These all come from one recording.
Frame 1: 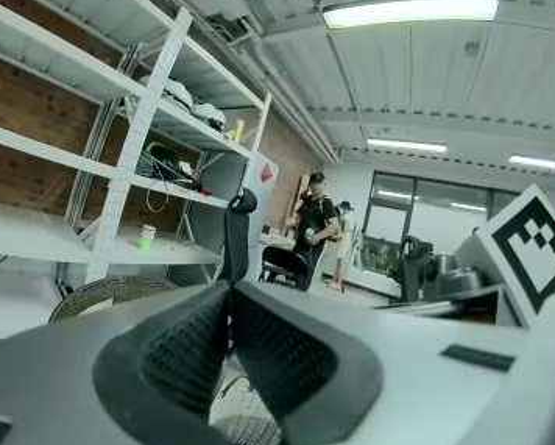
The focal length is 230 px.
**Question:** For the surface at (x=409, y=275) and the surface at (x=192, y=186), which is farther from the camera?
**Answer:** The surface at (x=409, y=275).

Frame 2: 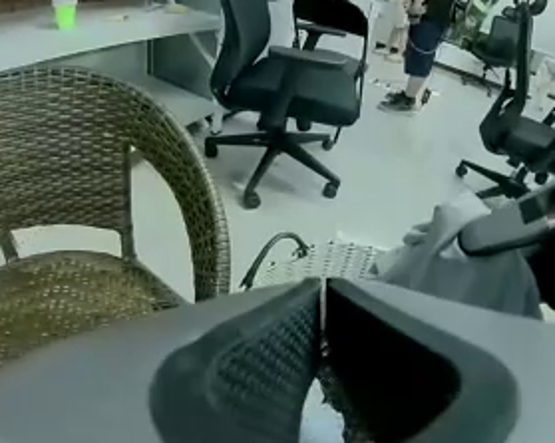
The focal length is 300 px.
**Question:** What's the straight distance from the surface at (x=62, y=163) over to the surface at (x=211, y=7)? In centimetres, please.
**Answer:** 118 cm.

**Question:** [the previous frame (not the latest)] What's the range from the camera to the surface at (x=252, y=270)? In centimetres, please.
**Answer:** 235 cm.

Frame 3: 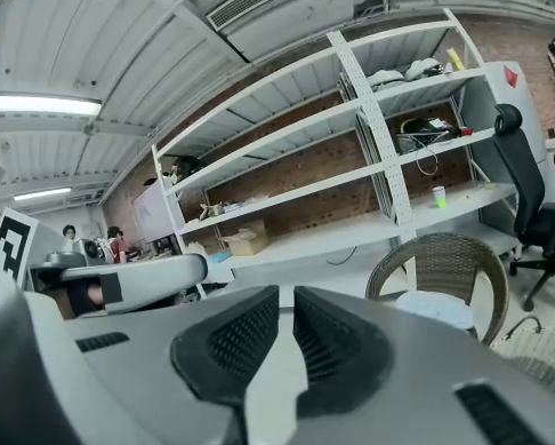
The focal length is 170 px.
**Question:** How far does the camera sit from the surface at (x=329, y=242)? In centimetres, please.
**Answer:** 123 cm.

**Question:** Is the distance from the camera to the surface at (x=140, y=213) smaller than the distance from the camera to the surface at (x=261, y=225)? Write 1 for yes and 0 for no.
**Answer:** 0

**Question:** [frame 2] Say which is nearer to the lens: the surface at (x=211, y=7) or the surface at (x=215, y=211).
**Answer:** The surface at (x=215, y=211).

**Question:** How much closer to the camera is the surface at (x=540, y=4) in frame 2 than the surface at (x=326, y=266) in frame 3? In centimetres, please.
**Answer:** 101 cm.

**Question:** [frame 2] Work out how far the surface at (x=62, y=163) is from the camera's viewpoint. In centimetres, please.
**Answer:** 43 cm.

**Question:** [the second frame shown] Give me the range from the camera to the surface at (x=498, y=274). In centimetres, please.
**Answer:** 22 cm.

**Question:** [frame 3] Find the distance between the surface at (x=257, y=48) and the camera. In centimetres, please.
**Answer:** 126 cm.

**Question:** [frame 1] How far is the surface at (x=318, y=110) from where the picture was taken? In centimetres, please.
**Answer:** 369 cm.

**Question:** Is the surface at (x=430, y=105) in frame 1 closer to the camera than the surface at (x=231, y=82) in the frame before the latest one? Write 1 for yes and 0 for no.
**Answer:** 0

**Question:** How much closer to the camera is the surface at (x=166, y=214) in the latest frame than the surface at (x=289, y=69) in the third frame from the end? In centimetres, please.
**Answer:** 69 cm.

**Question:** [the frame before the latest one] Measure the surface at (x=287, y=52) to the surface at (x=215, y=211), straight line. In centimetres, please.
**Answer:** 63 cm.

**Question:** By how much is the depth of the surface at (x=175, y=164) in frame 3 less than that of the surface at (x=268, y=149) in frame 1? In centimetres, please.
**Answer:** 177 cm.

